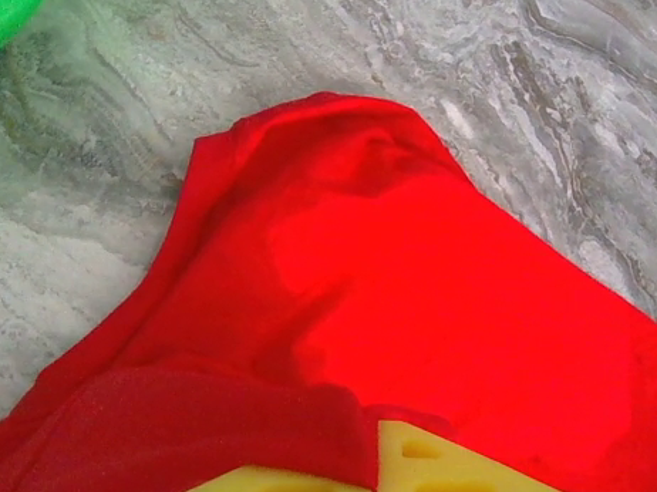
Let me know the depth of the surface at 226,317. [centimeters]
The surface at 226,317 sits about 26.7 cm away.
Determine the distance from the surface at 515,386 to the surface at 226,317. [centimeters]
approx 19.5 cm
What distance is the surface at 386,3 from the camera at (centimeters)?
I'd estimate 36.4 cm.
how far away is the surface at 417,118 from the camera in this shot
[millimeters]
About 332 mm.
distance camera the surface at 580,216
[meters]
Somewhere near 0.409 m.
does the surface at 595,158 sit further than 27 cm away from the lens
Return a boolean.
True
